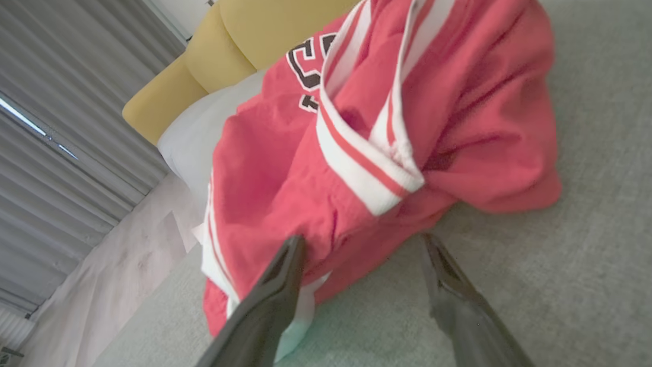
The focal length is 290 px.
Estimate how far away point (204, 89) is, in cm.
231.0
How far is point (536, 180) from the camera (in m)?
0.097
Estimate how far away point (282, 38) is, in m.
1.043
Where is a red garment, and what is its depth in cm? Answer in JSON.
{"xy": [397, 127], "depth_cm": 9.0}
